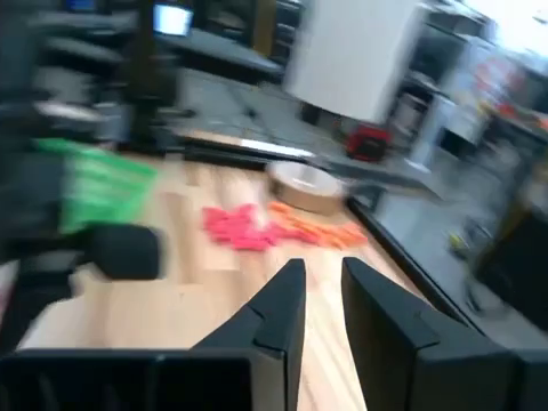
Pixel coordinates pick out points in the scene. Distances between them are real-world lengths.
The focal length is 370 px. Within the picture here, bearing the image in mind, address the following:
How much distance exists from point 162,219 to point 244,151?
30.6cm

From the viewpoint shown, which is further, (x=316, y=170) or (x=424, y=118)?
(x=424, y=118)

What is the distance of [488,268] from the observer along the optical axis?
83.87 inches

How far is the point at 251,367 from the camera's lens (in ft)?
0.113

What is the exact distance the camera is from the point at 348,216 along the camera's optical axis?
0.647 meters

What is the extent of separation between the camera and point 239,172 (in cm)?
68.8

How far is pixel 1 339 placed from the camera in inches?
7.03

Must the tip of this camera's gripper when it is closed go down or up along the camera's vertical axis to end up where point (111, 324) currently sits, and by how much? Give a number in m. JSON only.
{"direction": "down", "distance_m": 0.082}

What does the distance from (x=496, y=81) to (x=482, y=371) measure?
4508 mm

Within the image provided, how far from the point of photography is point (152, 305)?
348mm

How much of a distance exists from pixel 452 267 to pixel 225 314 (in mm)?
2320

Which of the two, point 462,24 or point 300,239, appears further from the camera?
point 462,24

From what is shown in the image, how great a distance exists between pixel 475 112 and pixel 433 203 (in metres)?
1.314

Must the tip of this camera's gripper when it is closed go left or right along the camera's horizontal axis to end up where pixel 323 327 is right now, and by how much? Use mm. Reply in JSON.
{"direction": "right", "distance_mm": 36}

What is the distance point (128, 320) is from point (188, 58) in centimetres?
88.1

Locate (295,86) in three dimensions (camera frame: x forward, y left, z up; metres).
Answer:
(0.569, -0.033, 0.183)

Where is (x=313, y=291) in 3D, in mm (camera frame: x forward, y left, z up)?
(432, -47, -101)

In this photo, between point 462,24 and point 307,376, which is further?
point 462,24

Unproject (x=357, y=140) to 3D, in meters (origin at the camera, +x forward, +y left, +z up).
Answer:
(3.752, -0.863, 0.659)

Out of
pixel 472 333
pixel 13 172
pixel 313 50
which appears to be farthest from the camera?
pixel 313 50

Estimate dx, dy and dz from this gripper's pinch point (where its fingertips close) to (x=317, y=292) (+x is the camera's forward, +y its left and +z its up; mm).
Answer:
(323, -36, -83)

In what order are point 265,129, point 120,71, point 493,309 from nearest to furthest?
point 120,71 < point 493,309 < point 265,129

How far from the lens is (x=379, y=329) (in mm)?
71

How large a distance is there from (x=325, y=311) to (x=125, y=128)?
449 mm

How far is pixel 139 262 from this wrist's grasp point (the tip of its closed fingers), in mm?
120

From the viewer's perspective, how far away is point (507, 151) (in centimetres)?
344.5

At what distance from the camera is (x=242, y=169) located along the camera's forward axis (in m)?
0.702
